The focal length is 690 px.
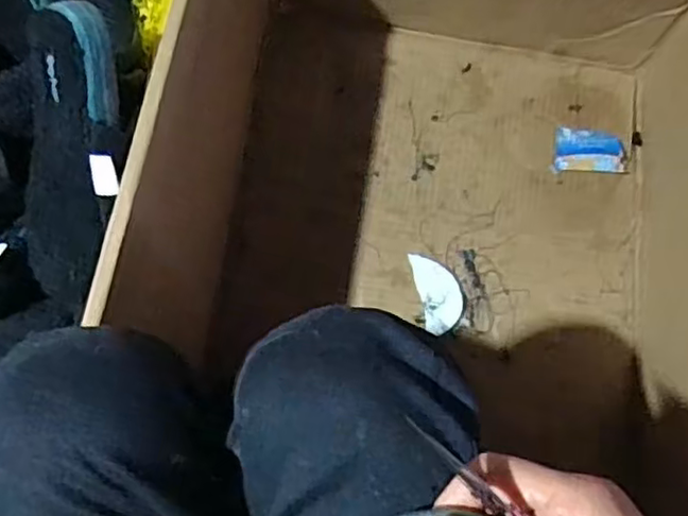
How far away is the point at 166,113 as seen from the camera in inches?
19.41

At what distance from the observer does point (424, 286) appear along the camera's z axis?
2.462 ft

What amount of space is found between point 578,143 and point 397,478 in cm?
61.3

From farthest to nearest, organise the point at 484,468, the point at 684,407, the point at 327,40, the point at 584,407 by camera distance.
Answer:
the point at 327,40
the point at 584,407
the point at 684,407
the point at 484,468

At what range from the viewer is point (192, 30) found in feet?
1.724

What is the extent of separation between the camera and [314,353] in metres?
0.307

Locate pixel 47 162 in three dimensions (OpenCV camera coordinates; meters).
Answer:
(-0.221, -0.071, 0.512)

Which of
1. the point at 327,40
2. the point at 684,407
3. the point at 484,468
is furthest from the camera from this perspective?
the point at 327,40

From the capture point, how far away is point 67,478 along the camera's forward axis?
269 mm

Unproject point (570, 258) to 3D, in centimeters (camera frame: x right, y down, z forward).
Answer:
(25.8, 0.1, 78.2)

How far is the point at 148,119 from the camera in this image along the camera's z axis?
47.5 cm

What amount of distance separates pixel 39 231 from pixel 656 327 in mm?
597

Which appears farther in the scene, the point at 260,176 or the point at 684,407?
the point at 260,176

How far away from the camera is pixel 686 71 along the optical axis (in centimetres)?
73.2

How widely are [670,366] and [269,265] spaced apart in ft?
1.345

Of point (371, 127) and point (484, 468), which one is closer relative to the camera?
point (484, 468)

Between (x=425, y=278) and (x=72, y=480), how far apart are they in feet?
1.724

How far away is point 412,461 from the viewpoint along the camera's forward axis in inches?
11.51

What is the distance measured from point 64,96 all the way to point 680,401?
57.6 centimetres

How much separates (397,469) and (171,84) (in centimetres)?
33.3

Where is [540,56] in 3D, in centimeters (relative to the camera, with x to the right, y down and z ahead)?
(24.2, -24.7, 84.3)

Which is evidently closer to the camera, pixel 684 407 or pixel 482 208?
pixel 684 407

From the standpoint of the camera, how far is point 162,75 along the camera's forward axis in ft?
1.596
